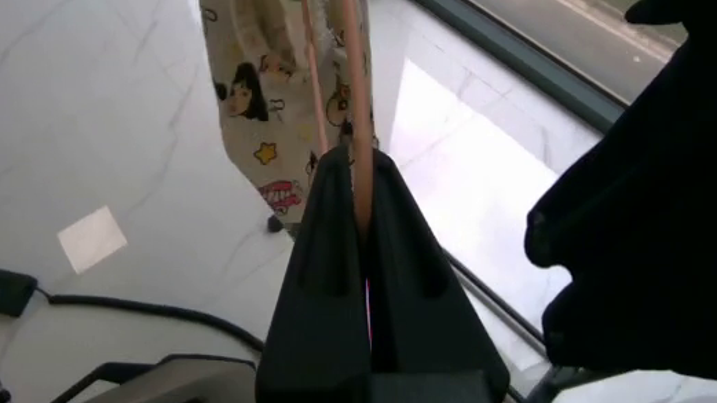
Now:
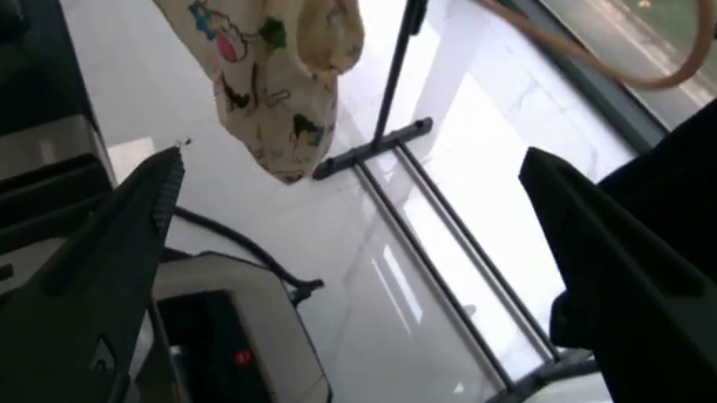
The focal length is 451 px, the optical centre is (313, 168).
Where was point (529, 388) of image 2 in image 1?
[545, 402]
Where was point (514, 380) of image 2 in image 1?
[528, 397]
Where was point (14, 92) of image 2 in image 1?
out of view
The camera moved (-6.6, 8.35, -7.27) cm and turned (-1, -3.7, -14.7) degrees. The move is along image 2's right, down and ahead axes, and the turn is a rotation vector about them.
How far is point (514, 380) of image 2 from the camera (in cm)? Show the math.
Same point in image 1: (528, 397)
Lens distortion: small
Without the rotation = (528, 397) rotated by (1, 3.7, 14.7) degrees = (496, 445)
Disparity in y = 445 - 380 = 65 px
Pixels from centre = 445 - 168 = 277 px
Depth = (focal length * move down - pixels from centre * move ahead) / disparity = (451 * 8.35 - 277 * (-7.27)) / 65 = (3765.85 - (-2013.79)) / 65 = 5779.64 / 65 = 88.9 cm
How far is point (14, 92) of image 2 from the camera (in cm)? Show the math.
Same point in image 1: out of view, so can't triangulate
Depth ≈ 43.5 cm
